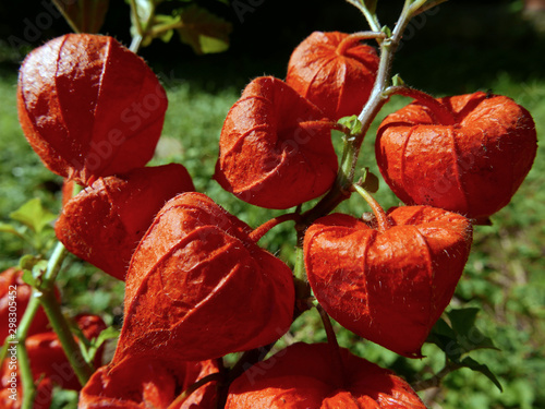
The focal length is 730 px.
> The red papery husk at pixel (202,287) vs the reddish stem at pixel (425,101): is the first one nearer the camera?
yes
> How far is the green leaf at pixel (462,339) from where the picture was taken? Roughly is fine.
Depth: 26 cm.
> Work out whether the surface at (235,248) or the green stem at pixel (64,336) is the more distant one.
Looks like the green stem at pixel (64,336).
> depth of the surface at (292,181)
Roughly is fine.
Looks like 20 cm.
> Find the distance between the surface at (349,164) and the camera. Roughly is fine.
Roughly 21 cm.
